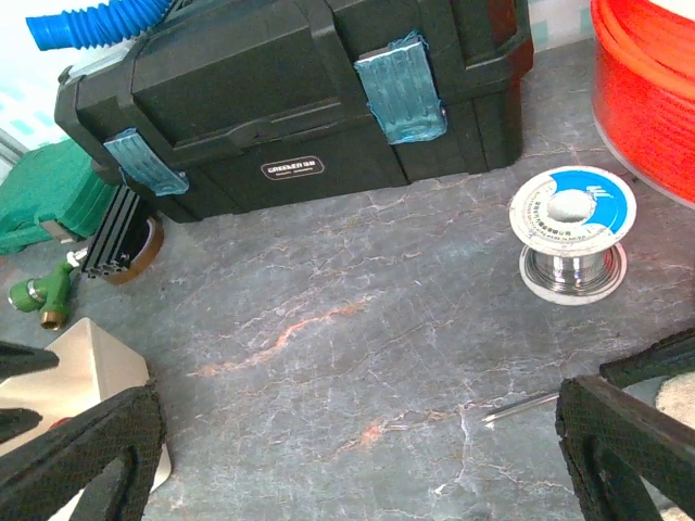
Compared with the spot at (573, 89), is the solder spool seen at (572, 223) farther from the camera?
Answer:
no
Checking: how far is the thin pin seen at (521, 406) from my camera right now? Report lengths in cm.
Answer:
Roughly 24.6cm from the viewpoint.
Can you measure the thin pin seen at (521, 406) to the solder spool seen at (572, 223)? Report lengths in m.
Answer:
It comes to 0.110m.
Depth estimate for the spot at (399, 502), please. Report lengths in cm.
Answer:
Estimated at 24.9cm.
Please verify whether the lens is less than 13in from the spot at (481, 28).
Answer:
yes
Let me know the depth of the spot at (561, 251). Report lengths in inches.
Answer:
Somewhere near 9.0in.
